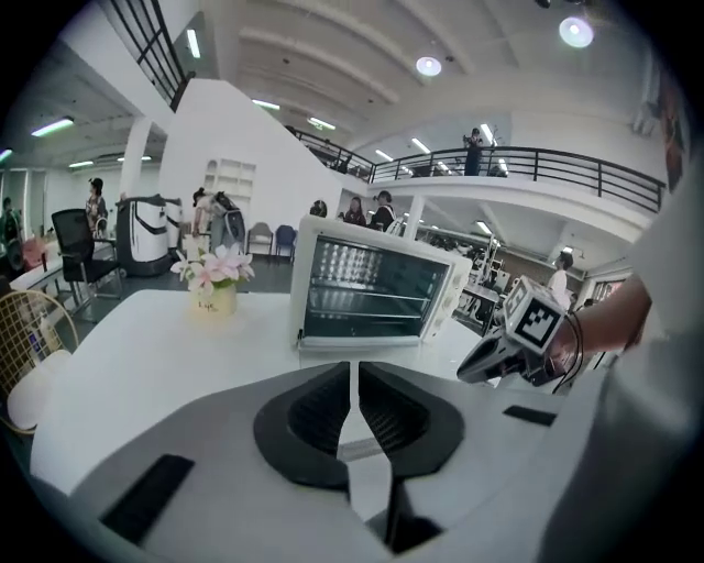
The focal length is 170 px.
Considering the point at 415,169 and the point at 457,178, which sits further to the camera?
the point at 415,169

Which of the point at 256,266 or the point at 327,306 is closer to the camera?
the point at 327,306

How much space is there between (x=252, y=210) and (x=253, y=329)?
3.26 meters

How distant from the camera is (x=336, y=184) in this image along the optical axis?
3.58m

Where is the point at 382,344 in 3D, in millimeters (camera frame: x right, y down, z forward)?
(72, 155, 386)

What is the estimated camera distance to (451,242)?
3408 mm

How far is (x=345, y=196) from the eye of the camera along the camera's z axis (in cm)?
501.5

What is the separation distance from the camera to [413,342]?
1.364 feet

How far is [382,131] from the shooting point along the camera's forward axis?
4155 mm

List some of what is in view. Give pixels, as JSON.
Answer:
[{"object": "oven", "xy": [374, 289]}]

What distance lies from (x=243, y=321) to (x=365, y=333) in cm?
30.0

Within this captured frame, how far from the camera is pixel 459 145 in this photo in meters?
2.97

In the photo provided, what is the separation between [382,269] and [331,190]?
3.68 metres

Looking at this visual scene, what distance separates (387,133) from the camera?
4.08 m

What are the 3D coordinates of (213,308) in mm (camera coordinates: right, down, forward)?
(-329, 65, 325)

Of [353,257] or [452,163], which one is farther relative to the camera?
[452,163]

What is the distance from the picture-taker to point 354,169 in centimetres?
484.8

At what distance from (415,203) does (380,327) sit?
4164 millimetres
